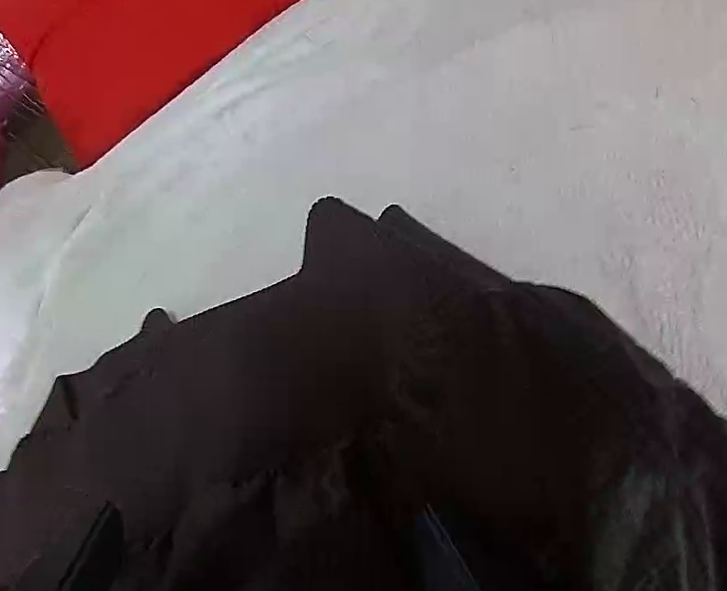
(1) Between point (77, 276) and point (474, 314), which is at greater depth? Reply in plain English.
Solution: That would be point (77, 276).
(2) For this image, is the camera closer to point (487, 500) or not, when compared with point (138, 5)? (Y/N)
Solution: Y.
(3) Tell me how far it is between point (138, 5) and point (25, 28). [centimeters] Reply in plain English.
Solution: It's about 21.1 cm.
(4) distance camera point (25, 28)
[centimeters] Reply in plain English.
Solution: Its depth is about 52.9 cm.
(5) Could you estimate how far point (122, 203) is from the camera (centimeters)? Reply in plain English.
Solution: Roughly 38.0 cm.
(6) Point (348, 39): less than 60 cm from camera? (Y/N)
Solution: Y.
(7) Between point (77, 276) and point (474, 314), what's the distance (centimeters)? Reply in plain English.
Solution: Approximately 35.2 cm.
